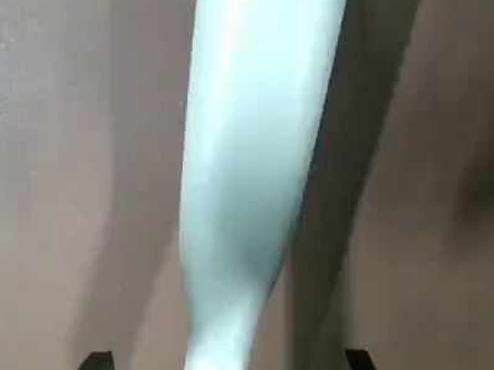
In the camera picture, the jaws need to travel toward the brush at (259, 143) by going up.
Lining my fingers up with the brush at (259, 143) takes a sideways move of 0.9 centimetres right.
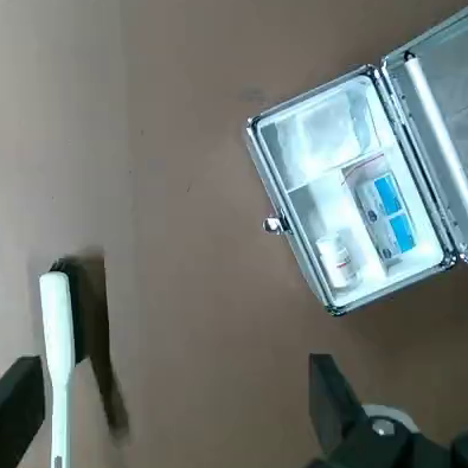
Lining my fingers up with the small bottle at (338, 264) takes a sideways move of 16.1 centimetres right.
